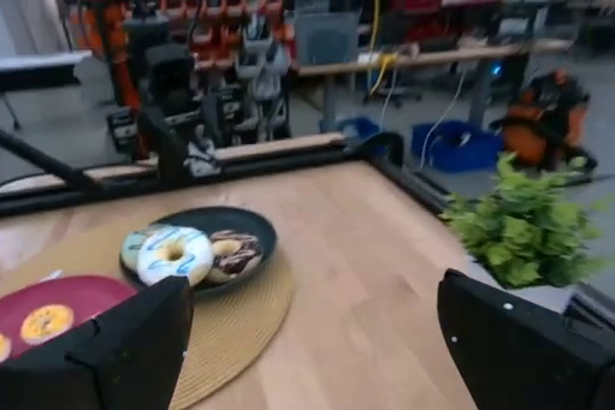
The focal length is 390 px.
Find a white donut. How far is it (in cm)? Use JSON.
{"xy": [175, 253], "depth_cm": 44.4}
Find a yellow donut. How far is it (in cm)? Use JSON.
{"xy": [47, 324], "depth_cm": 40.6}
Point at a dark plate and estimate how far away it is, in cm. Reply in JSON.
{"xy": [216, 218], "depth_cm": 57.9}
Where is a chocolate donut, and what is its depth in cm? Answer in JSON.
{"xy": [236, 247], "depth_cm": 47.0}
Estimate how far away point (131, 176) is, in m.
0.77
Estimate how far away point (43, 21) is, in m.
4.13
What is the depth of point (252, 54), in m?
2.32
